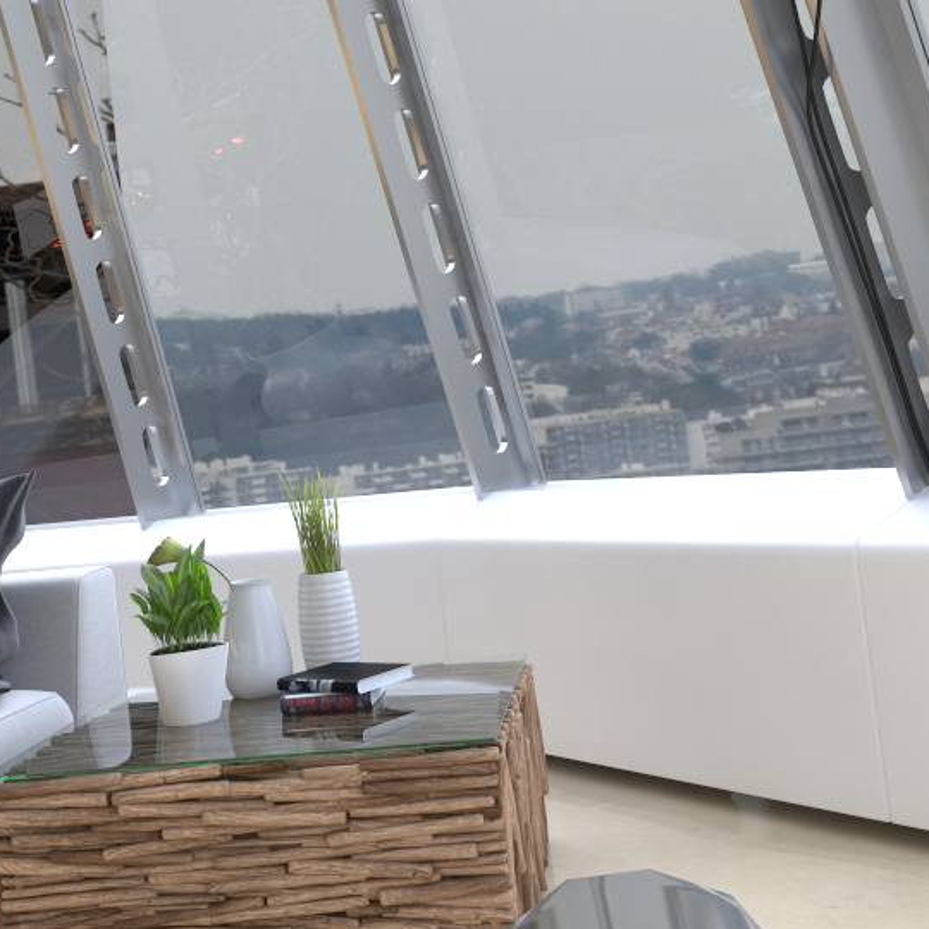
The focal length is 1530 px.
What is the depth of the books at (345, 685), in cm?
316.3
